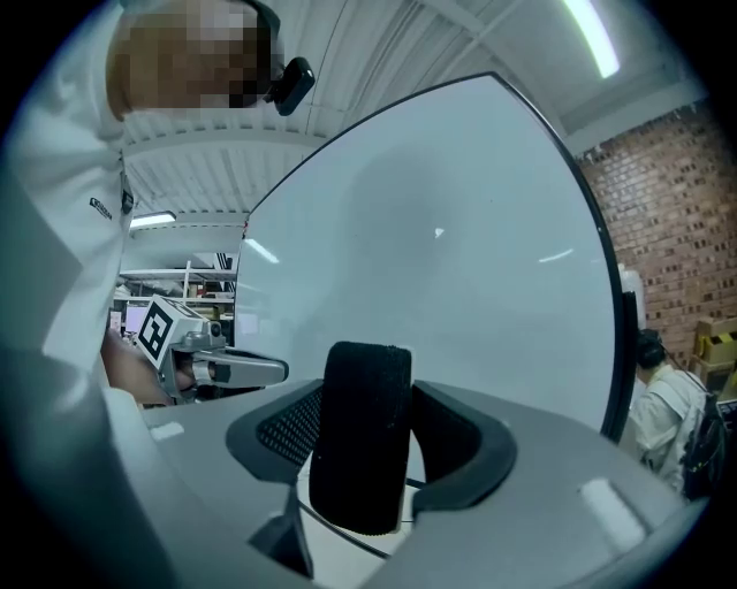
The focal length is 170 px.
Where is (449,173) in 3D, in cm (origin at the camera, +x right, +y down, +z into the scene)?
(14.7, -22.7, 26.9)

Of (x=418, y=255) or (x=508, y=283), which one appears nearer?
(x=508, y=283)

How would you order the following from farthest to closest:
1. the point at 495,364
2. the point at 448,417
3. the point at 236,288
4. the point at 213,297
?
the point at 213,297 > the point at 236,288 > the point at 495,364 > the point at 448,417

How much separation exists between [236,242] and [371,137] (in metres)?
3.282

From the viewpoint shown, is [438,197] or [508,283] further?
[438,197]

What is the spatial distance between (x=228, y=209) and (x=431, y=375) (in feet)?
11.218

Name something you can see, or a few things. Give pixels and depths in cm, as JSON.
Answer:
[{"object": "eraser", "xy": [363, 431], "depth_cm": 8.7}]

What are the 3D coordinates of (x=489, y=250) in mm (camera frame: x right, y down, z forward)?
(180, -67, 229)

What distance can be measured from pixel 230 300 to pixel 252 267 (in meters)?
2.046

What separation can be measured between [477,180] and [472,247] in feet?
0.431

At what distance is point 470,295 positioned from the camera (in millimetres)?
237

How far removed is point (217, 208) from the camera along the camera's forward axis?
2.083 metres

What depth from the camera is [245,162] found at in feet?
4.766

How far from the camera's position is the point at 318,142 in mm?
1421

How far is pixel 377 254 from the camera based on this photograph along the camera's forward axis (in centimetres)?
32.5

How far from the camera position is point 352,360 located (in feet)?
0.335

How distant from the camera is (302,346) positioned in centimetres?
40.7

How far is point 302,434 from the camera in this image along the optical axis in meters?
0.074
